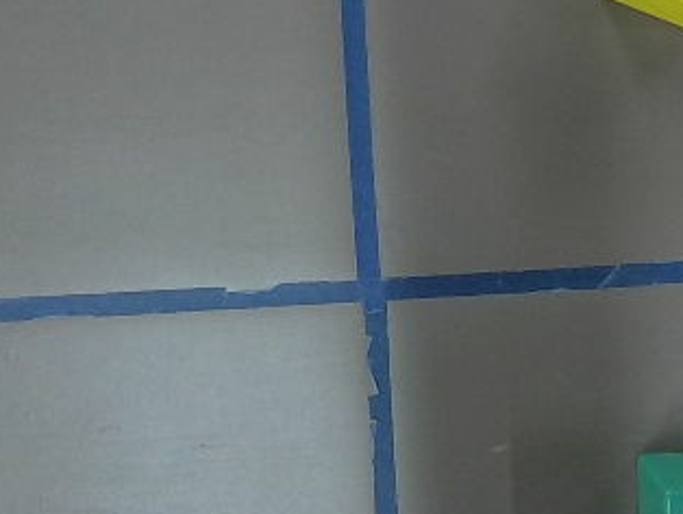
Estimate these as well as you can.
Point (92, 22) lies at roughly 427 mm from the camera.
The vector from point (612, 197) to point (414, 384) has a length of 118 mm.
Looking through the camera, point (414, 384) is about 438 mm away.
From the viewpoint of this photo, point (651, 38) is 412 mm away.
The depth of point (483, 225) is 427 mm.
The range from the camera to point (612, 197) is 422 mm.
